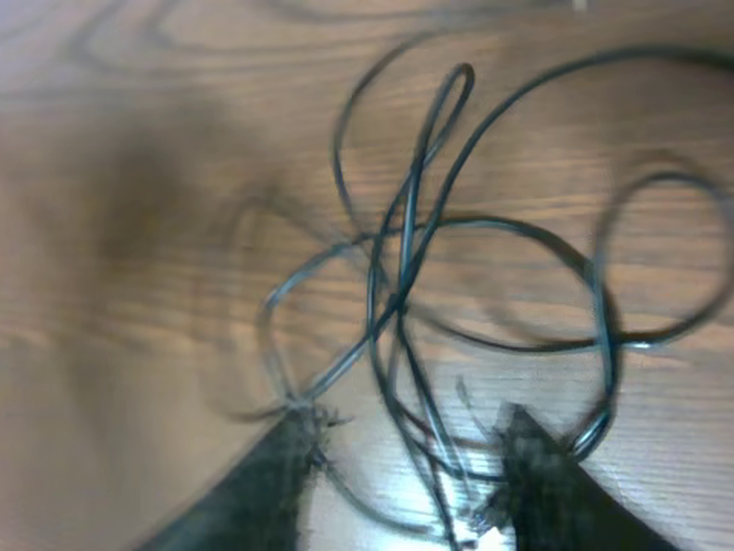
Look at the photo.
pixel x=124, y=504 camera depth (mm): 382
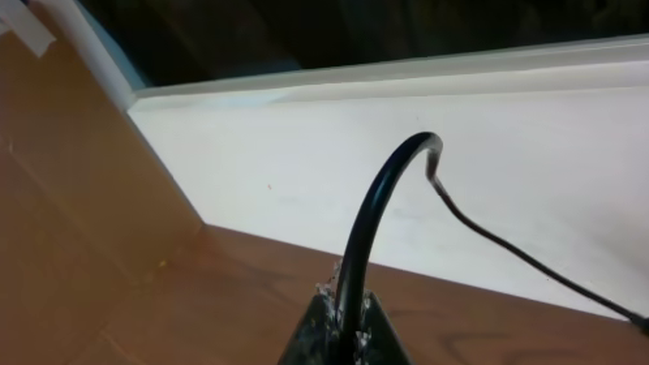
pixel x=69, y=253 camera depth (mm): 897
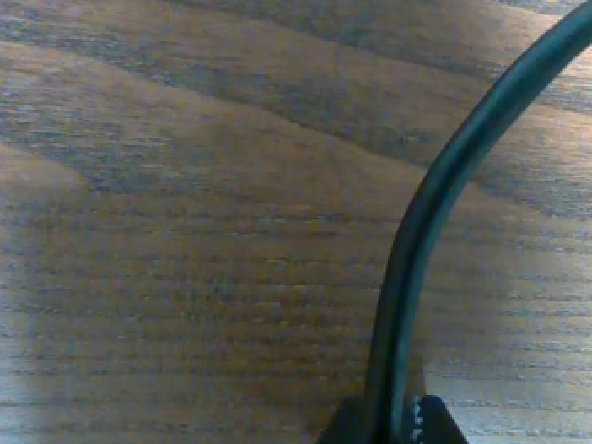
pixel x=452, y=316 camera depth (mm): 97
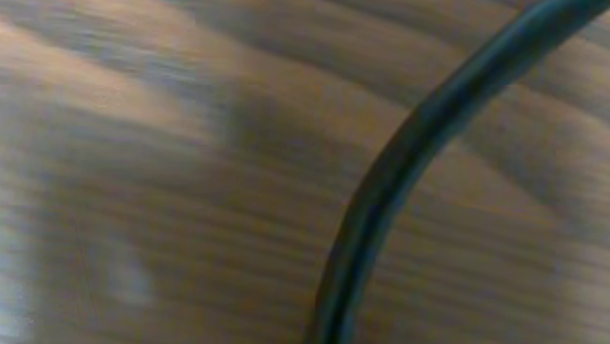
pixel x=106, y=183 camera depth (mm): 97
